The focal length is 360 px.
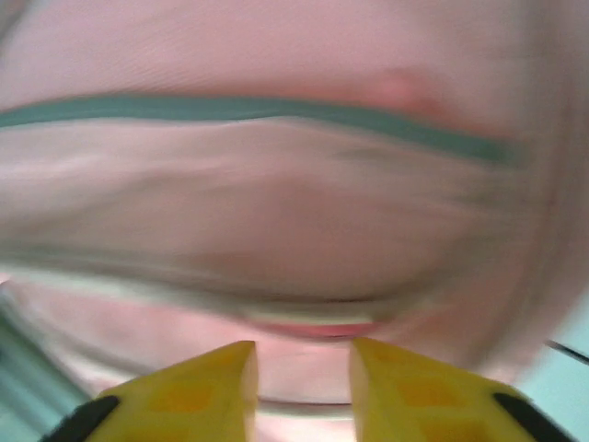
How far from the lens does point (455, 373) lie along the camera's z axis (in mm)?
70

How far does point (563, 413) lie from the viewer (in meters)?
0.201

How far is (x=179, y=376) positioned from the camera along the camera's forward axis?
73mm

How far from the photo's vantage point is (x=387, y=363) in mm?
76

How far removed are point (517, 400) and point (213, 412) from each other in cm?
5.0

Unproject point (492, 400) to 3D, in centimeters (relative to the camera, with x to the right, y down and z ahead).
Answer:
(3.3, 2.9, 6.0)

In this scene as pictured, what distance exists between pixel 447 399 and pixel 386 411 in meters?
0.015

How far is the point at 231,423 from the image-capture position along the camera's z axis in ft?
0.206

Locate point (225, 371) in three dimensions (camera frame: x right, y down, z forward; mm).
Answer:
(-14, 30, 73)

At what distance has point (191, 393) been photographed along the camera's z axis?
71 mm

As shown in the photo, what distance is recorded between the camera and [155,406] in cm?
6.4

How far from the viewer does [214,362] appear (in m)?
0.079

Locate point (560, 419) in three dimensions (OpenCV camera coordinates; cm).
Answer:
(14.8, 10.8, 19.9)

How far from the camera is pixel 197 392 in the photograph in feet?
0.230
